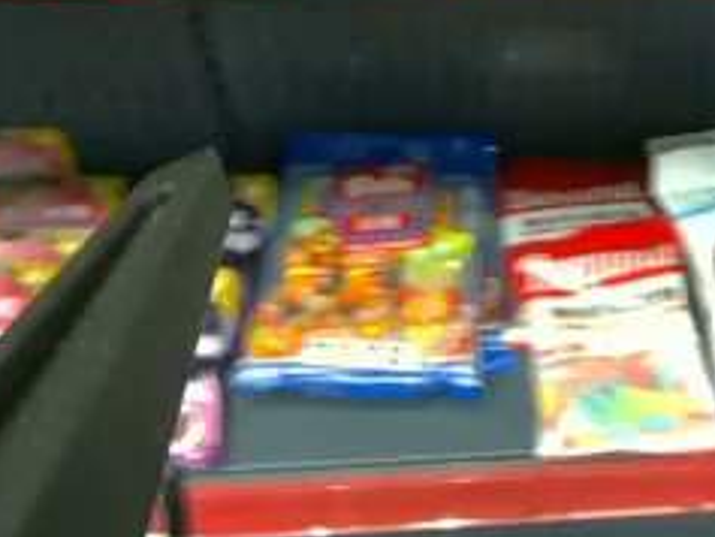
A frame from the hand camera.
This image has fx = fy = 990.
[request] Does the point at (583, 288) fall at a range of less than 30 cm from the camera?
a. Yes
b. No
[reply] b
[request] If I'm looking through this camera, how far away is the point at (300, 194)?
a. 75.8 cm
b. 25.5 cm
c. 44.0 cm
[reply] a
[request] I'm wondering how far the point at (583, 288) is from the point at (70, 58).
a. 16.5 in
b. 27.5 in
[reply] a
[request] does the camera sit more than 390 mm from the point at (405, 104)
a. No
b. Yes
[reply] b
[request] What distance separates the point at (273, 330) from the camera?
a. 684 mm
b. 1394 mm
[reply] a
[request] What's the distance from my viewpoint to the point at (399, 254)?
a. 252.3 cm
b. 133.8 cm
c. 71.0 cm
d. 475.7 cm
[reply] c
